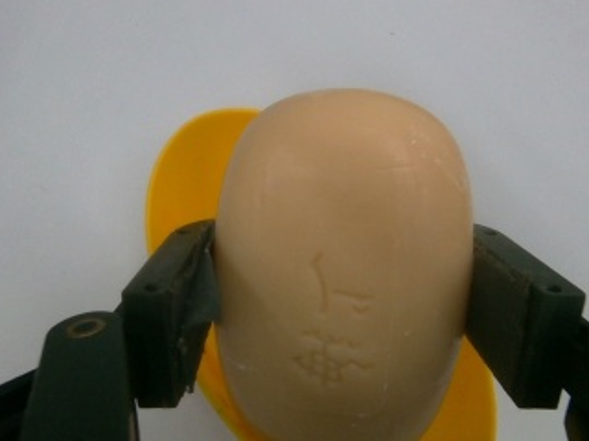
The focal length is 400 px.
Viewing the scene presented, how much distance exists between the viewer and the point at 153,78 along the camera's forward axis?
19.0 cm

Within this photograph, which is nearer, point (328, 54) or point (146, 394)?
point (146, 394)

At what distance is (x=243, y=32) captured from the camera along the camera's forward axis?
0.660 ft

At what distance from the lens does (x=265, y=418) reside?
0.08 m

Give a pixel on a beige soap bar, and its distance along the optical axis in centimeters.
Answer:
(345, 265), 7.4 centimeters

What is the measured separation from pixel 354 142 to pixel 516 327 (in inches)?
1.77

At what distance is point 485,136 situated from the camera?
196mm

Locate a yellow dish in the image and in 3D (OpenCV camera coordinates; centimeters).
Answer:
[179, 175], at (-3.6, -1.4, 12.6)

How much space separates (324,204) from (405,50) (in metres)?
0.17

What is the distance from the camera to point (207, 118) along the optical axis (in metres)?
0.13

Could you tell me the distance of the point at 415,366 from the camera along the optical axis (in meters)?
0.08

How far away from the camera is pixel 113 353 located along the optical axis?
59 mm

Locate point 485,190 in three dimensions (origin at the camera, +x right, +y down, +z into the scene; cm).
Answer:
(8.9, -1.4, 18.7)

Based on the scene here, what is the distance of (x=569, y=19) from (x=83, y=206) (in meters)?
0.27

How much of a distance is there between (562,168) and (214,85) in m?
0.17

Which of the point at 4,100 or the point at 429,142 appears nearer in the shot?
the point at 429,142

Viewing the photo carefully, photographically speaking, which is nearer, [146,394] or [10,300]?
[146,394]

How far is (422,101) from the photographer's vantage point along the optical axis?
19.8 cm

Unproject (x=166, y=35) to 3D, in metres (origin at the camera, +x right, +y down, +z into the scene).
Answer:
(-0.063, -0.092, 0.197)
